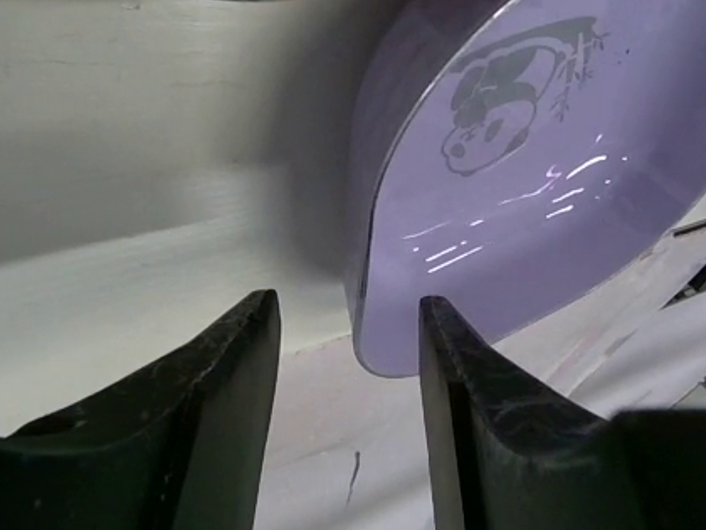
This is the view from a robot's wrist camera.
Give an estimate of the distance between the spot at pixel (69, 167) and the spot at pixel (379, 19). I need it in centimetres.
7.2
At what distance from the camera does the spot at pixel (224, 488) appear? I need it in centimetres.
10.0
How far does the camera sit from the spot at pixel (496, 290)? I need it in centimetres.
23.0
Tell me how far into the scene the spot at pixel (540, 63) sits, measured from the camera. I need it in centimetres.
18.3
Please verify whether the lens is less than 6 centimetres from the spot at pixel (69, 167).
No
